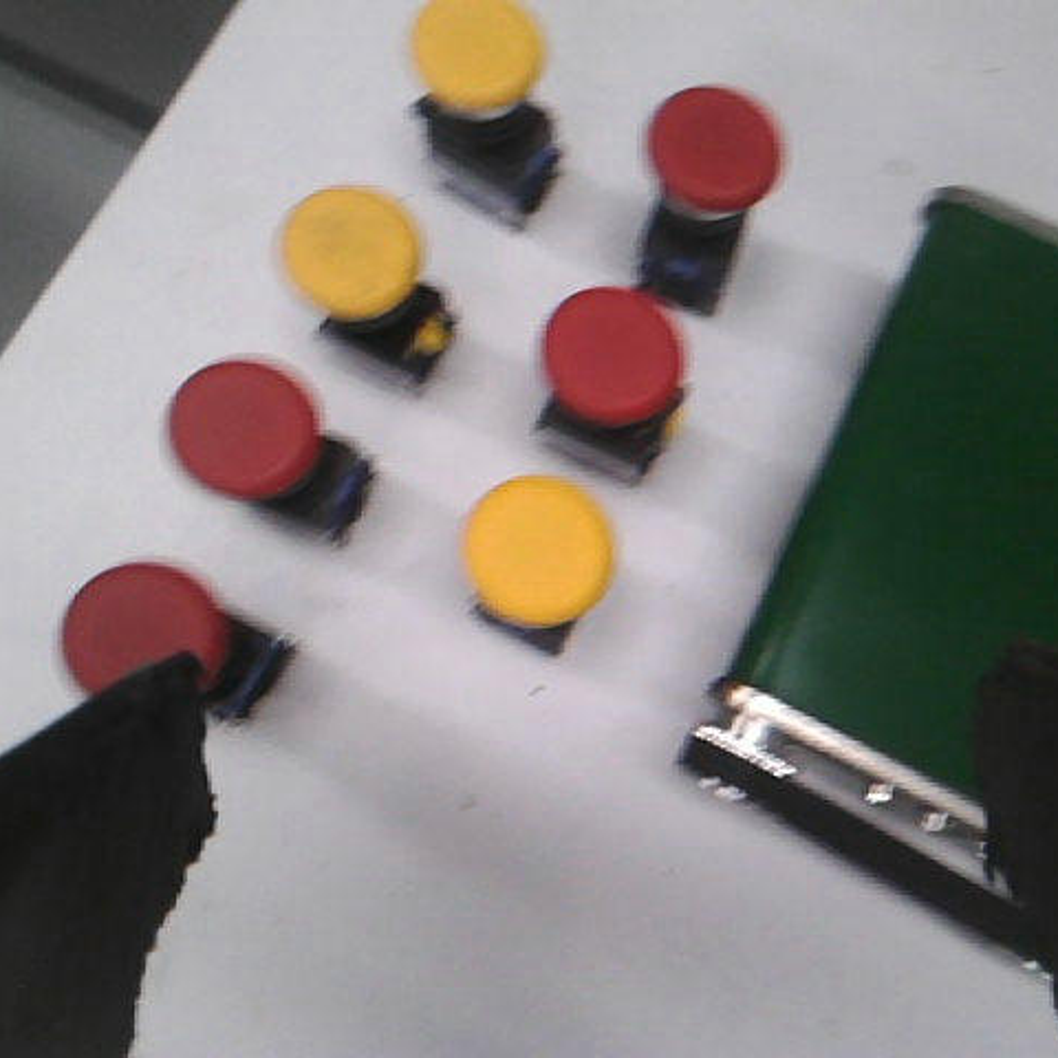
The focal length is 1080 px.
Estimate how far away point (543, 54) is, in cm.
30.0
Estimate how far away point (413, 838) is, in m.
0.316
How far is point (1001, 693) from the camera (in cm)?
10.3
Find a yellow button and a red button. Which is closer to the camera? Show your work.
Yellow button: pixel (538, 541), depth: about 26.2 cm
Red button: pixel (715, 144), depth: about 29.2 cm
Depths: 26.2 < 29.2
Closer to the camera: yellow button
